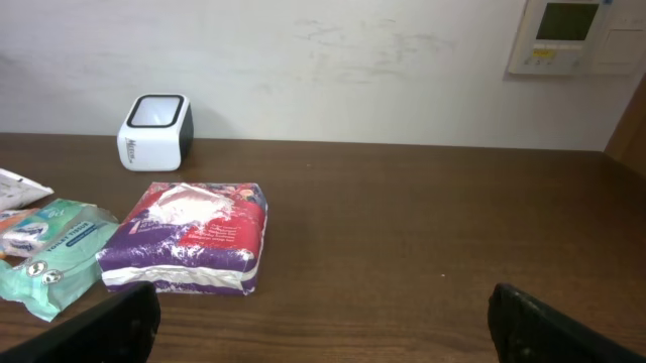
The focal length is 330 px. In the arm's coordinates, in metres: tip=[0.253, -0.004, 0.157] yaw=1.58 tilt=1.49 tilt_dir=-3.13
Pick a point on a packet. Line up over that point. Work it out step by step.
Packet: at (45, 282)
Spot straight below the gripper: below the image
Offset right in the image ≈ -0.221 m
Offset up in the image ≈ 0.121 m
Image right, in the arm's axes = (cos(yaw), sin(yaw)) = (cos(1.58), sin(1.58)) = (-0.009, 1.000)
Image up, in the arm's axes = (-sin(yaw), cos(yaw)) = (-1.000, -0.009)
Move = offset right × image right + offset up × image up = -0.221 × (-0.009, 1.000) + 0.121 × (-1.000, -0.009) = (-0.119, -0.222) m
Target = tip + move = (0.253, -0.004) + (-0.119, -0.222) = (0.134, -0.226) m
Length of the move = √((-0.119)² + (-0.222)²) = 0.252 m
Lined up to begin with (within 0.02 m)? 0.252 ≥ 0.02, so no
